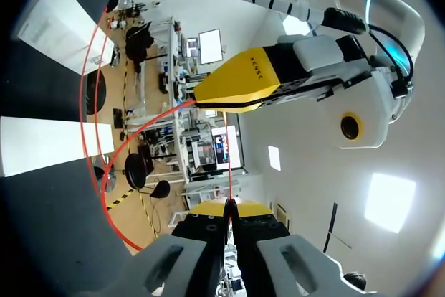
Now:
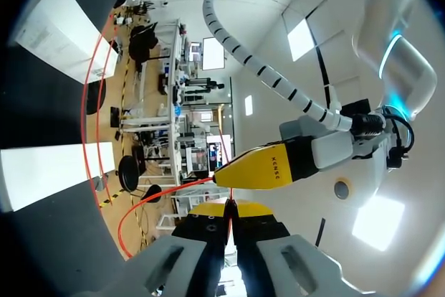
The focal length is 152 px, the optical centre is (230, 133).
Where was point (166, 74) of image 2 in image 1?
[166, 73]
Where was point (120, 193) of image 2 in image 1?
[129, 193]
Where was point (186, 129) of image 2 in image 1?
[191, 125]
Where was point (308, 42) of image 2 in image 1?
[304, 28]
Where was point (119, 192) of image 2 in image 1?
[128, 192]
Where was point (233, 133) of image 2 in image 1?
[238, 126]
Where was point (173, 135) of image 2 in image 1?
[178, 130]
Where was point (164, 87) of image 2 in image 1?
[165, 86]
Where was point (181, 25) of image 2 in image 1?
[175, 22]
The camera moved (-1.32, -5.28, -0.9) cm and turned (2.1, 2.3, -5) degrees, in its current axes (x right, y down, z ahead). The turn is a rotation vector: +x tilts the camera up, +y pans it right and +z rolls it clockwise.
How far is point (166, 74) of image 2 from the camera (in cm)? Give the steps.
In image 1: (166, 73)
Lens distortion: too large to triangulate
Depth by eye ≈ 350.7 cm
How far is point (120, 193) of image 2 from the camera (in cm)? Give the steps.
In image 1: (129, 193)
Lens distortion: too large to triangulate
Depth by eye ≈ 136.5 cm
